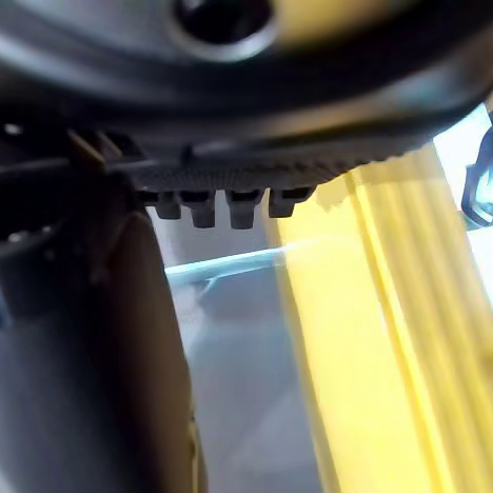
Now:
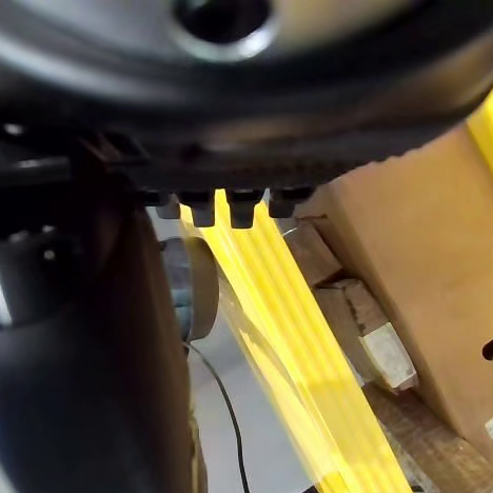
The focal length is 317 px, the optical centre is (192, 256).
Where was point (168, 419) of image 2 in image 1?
on the gripper
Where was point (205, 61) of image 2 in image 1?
moved
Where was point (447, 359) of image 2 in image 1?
out of view
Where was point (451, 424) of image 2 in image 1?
out of view
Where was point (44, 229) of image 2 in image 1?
on the gripper
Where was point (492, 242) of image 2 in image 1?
out of view
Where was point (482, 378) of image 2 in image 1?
out of view
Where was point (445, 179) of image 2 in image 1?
out of view
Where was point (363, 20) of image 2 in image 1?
on the gripper
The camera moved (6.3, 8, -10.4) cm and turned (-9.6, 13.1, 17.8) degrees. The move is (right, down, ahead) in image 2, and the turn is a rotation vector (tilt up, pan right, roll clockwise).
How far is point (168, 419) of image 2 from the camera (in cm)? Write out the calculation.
Match in image 1: it moves with the camera, so can't triangulate
Depth by eye ≈ 6.5 cm
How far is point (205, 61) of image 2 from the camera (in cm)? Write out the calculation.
Match in image 1: it moved, so can't triangulate
Depth by eye ≈ 4.8 cm
